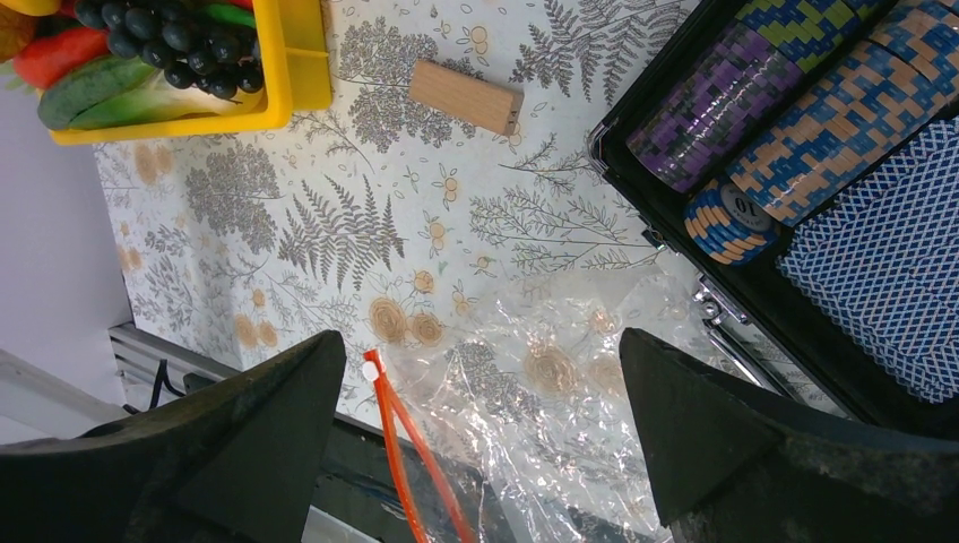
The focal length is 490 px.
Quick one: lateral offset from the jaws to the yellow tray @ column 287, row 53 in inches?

Left 5.2in.

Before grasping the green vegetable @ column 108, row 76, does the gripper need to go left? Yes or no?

Yes.

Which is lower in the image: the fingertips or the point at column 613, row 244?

The fingertips.

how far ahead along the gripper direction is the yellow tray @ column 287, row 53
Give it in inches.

9.5in.

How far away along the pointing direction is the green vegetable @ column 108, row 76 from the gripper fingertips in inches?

10.4in.

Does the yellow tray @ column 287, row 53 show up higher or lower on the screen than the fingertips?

Higher.

